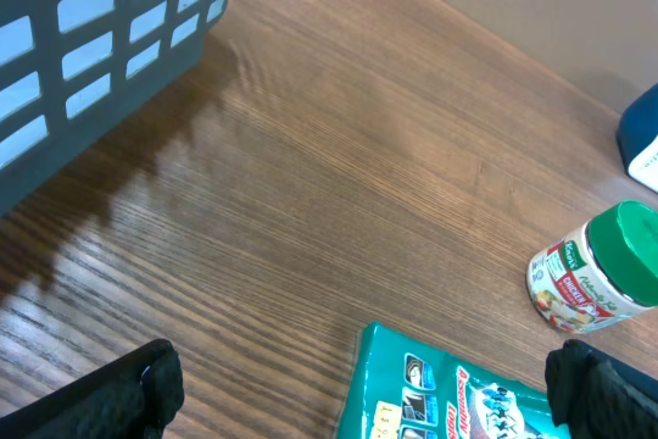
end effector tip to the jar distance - 20 cm
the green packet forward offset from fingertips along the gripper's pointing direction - 7 cm
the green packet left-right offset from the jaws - 3 cm right
